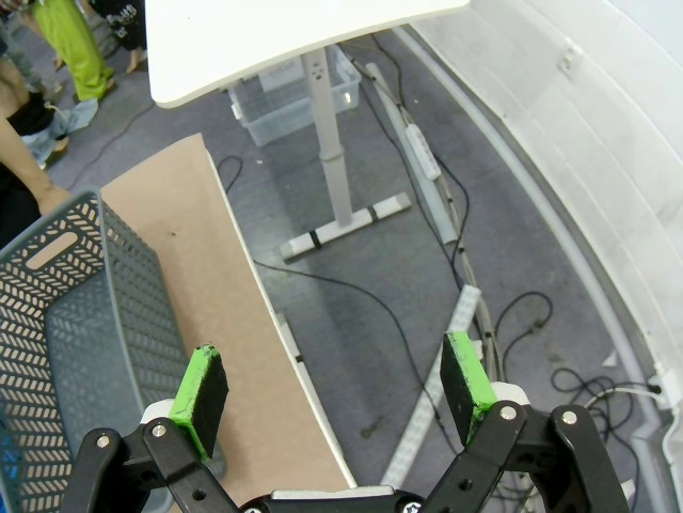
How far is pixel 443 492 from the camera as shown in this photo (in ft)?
0.228

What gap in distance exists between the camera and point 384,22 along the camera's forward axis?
0.549 m

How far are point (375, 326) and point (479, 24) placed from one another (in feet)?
3.957

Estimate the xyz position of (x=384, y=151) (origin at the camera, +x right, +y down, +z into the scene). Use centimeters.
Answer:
(17.7, -47.6, 152.5)

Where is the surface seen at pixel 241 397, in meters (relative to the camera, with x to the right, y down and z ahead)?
(-0.097, 0.125, 0.356)

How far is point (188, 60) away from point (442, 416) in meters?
1.155

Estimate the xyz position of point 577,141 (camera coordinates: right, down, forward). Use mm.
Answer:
(772, -413, 1055)

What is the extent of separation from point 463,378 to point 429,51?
1.968 metres

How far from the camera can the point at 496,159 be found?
4.806 ft

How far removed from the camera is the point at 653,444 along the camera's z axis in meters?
0.978

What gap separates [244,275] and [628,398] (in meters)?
1.389

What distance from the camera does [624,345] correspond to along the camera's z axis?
3.680 feet

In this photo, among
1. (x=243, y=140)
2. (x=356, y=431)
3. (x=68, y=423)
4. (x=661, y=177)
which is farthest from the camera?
(x=243, y=140)

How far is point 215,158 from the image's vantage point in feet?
5.233

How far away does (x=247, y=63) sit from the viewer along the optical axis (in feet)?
1.767

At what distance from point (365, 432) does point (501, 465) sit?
3.859ft

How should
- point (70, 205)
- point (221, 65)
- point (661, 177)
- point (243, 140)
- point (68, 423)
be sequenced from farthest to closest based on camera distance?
point (243, 140), point (661, 177), point (221, 65), point (68, 423), point (70, 205)

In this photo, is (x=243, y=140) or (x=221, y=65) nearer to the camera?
(x=221, y=65)

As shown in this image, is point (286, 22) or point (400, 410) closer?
point (286, 22)

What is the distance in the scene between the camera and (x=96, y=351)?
38.6cm

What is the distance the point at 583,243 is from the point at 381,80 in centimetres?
114.0

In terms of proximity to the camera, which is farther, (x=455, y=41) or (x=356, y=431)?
(x=455, y=41)

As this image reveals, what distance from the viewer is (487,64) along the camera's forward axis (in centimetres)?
132.8
